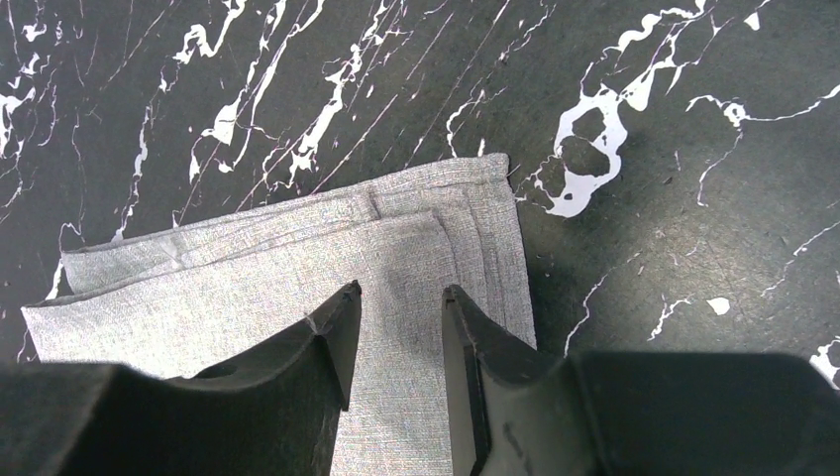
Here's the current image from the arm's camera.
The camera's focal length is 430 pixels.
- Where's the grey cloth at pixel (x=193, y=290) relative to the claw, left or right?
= left
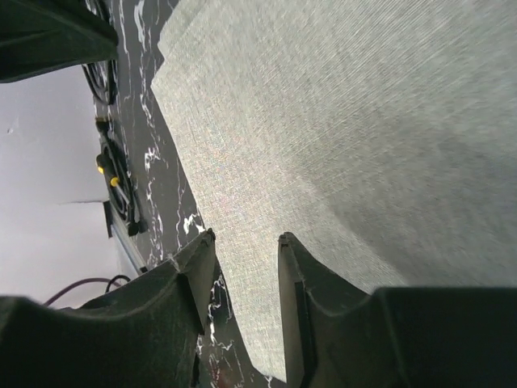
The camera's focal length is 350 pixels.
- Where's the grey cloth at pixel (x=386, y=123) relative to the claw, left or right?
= right
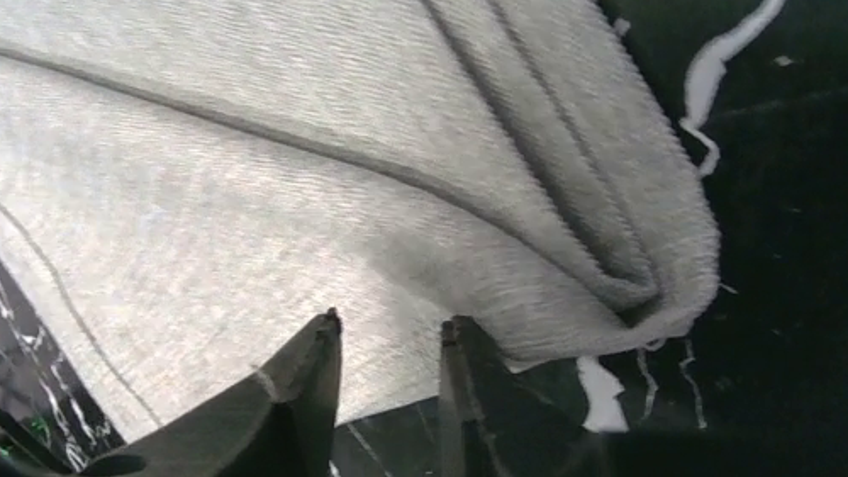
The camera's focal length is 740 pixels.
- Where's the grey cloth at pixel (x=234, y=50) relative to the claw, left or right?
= left
